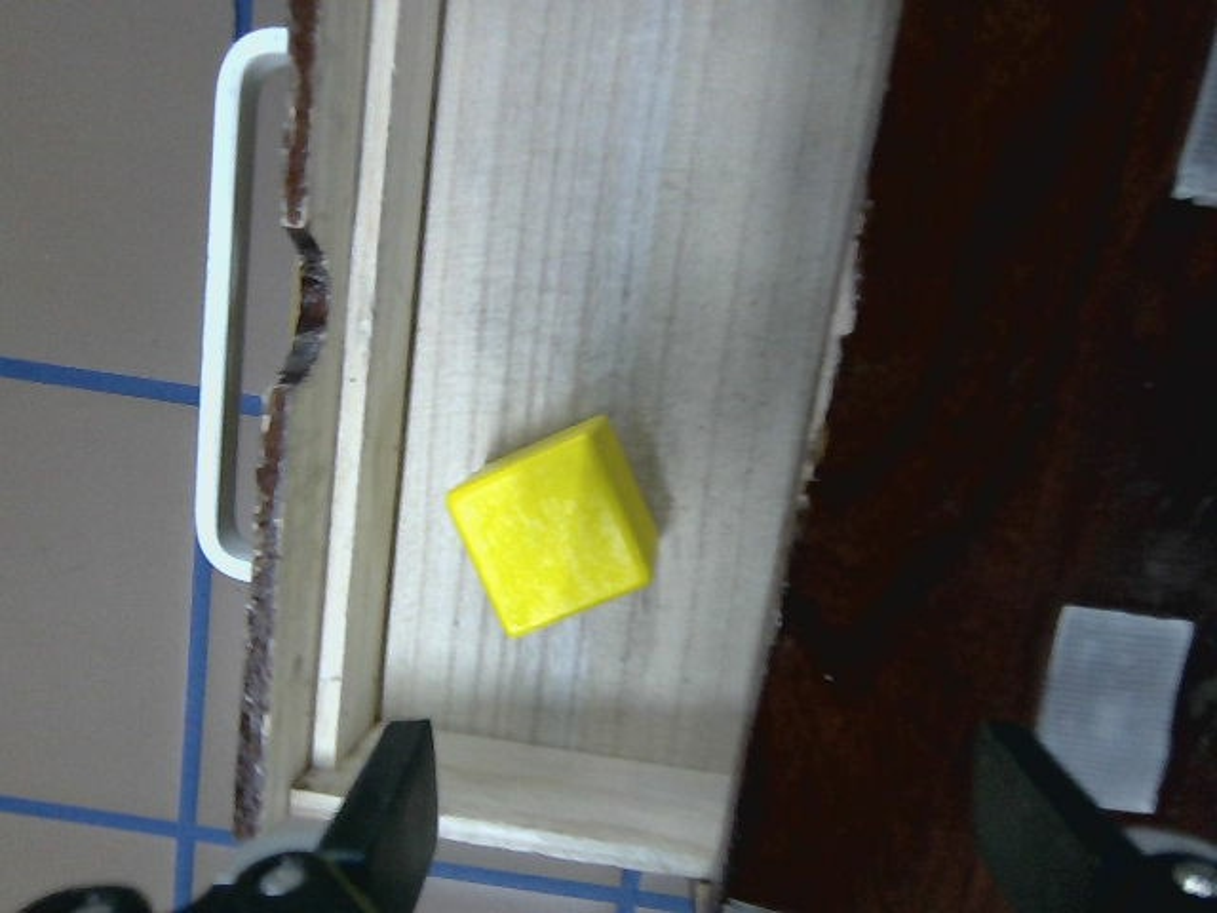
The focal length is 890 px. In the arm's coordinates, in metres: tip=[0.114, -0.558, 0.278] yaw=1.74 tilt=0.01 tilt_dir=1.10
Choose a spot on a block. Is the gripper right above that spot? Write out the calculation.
Block: pixel (556, 524)
Where the gripper would land: (663, 476)
Gap right in the picture ≈ -0.032 m
Gap up in the picture ≈ -0.004 m
Picture right, in the arm's axes = (cos(yaw), sin(yaw)) = (cos(1.74), sin(1.74)) = (-0.168, 0.986)
Picture up, in the arm's axes = (-sin(yaw), cos(yaw)) = (-0.986, -0.168)
Move = gap right × picture right + gap up × picture up = -0.032 × (-0.168, 0.986) + (-0.004) × (-0.986, -0.168) = (0.009, -0.031) m
New position = tip + move = (0.114, -0.558) + (0.009, -0.031) = (0.123, -0.589) m
Distance to move = √(0.009² + (-0.031)²) = 0.032 m
Lined up (within 0.02 m)? 0.032 ≥ 0.02, so no
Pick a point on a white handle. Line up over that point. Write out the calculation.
White handle: pixel (259, 52)
Where the gripper would land: (663, 476)
Gap right in the picture ≈ -0.114 m
Gap up in the picture ≈ 0.132 m
Picture right, in the arm's axes = (cos(yaw), sin(yaw)) = (cos(1.74), sin(1.74)) = (-0.168, 0.986)
Picture up, in the arm's axes = (-sin(yaw), cos(yaw)) = (-0.986, -0.168)
Move = gap right × picture right + gap up × picture up = -0.114 × (-0.168, 0.986) + 0.132 × (-0.986, -0.168) = (-0.111, -0.135) m
New position = tip + move = (0.114, -0.558) + (-0.111, -0.135) = (0.003, -0.693) m
Distance to move = √((-0.111)² + (-0.135)²) = 0.175 m
Lined up already (within 0.02 m)? 0.175 ≥ 0.02, so no
